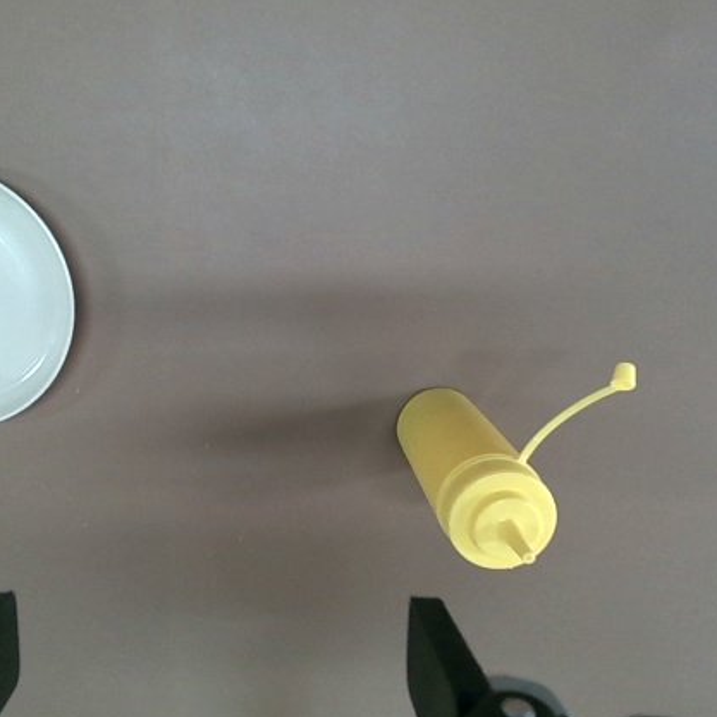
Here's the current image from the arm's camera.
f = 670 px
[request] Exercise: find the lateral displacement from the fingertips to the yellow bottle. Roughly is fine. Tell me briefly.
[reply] Probably 5 inches to the right.
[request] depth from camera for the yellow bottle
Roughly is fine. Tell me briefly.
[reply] Around 14 inches.
